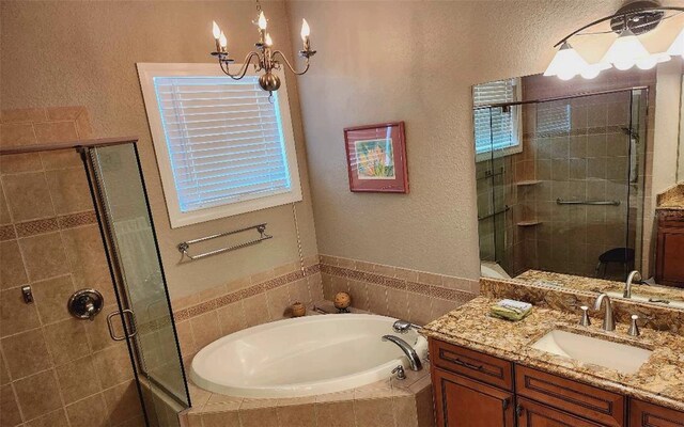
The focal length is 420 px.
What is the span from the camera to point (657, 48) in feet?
5.56

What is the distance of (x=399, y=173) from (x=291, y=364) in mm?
1575

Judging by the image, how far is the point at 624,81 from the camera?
179 cm

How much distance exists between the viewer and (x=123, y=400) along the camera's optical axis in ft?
8.66

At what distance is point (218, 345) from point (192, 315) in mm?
272

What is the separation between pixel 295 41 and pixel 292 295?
199 centimetres

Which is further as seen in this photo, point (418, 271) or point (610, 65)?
point (418, 271)

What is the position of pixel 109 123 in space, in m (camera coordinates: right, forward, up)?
(-1.39, 2.49, 0.54)

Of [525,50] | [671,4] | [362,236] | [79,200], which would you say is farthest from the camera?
[362,236]

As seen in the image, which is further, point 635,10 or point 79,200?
point 79,200

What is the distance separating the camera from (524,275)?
88.0 inches

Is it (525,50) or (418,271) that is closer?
(525,50)

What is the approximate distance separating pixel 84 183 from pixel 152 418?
1529 mm

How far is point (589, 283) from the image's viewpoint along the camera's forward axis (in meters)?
2.02

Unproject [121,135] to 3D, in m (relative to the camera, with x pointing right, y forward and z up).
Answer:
(-1.34, 2.53, 0.48)

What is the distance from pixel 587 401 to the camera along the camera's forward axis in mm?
1505

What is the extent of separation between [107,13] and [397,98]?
179 cm

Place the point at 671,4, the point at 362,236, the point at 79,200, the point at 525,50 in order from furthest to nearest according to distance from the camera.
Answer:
the point at 362,236, the point at 79,200, the point at 525,50, the point at 671,4

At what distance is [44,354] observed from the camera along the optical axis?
2.37m

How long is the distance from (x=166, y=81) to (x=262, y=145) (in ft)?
2.57

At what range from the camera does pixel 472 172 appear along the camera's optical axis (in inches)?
93.0

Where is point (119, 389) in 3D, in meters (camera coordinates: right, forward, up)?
(-1.40, 2.62, -1.10)

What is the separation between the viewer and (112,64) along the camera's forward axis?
2.48 metres
